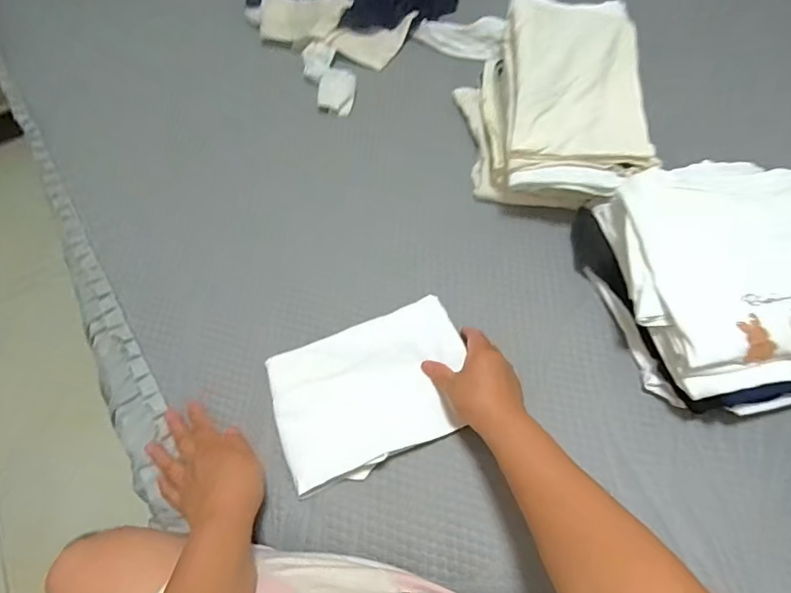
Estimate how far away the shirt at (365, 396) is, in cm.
54.3
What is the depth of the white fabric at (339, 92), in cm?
77.9
